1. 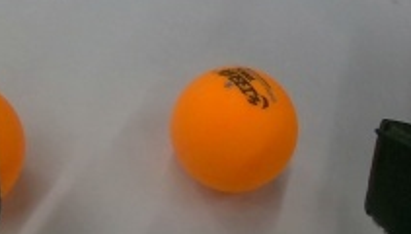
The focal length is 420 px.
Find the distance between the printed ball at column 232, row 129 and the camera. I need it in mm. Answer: 122 mm
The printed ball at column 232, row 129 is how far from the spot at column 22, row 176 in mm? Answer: 70 mm
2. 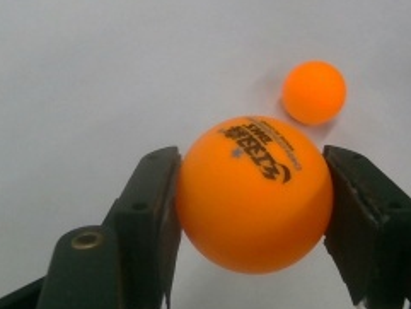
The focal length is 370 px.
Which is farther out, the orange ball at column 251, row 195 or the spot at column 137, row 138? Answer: the spot at column 137, row 138
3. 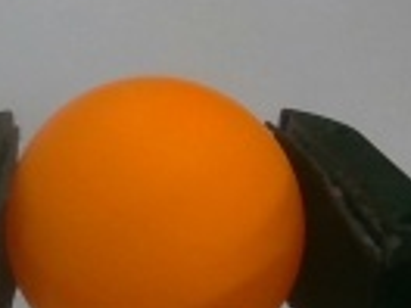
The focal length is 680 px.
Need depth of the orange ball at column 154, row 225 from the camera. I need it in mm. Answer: 68 mm
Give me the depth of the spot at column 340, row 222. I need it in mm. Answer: 76 mm
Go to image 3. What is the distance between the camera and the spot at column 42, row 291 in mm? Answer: 75 mm
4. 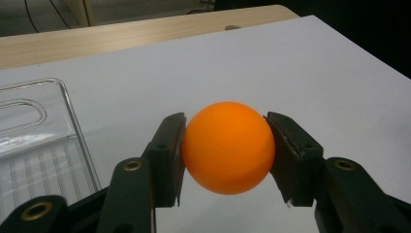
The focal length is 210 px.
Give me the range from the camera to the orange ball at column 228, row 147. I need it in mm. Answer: 68 mm
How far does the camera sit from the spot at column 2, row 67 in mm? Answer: 273 mm
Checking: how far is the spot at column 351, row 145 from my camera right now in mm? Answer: 286 mm
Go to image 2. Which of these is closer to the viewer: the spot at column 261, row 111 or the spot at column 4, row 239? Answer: the spot at column 4, row 239
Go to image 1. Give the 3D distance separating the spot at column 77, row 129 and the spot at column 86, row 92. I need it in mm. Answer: 19 mm
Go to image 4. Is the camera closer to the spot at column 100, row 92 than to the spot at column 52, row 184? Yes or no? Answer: no
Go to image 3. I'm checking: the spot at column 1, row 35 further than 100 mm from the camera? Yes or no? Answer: yes
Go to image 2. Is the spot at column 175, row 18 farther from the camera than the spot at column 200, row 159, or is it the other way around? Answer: the spot at column 175, row 18
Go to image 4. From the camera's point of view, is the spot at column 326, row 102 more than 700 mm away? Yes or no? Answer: no
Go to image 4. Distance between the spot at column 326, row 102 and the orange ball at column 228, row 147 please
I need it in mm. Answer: 324 mm
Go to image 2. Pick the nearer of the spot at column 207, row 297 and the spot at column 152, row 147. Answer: the spot at column 207, row 297
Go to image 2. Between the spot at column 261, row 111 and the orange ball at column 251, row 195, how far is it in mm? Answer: 180 mm
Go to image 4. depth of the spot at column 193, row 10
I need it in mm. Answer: 1876 mm
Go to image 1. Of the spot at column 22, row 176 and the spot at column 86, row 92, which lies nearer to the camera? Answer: the spot at column 22, row 176
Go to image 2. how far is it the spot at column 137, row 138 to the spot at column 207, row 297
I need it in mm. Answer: 92 mm
